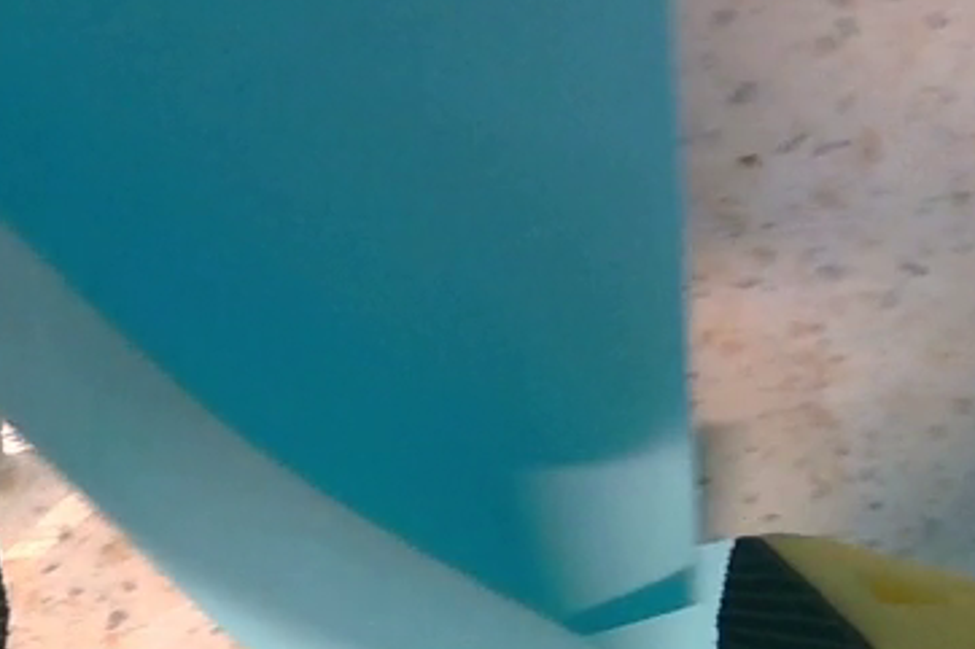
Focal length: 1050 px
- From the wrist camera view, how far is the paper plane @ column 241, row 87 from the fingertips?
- 0.045 m from the fingertips.
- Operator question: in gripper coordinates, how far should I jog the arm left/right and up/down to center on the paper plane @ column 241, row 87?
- It's 0.011 m to the left and 0.038 m up in the gripper's frame.
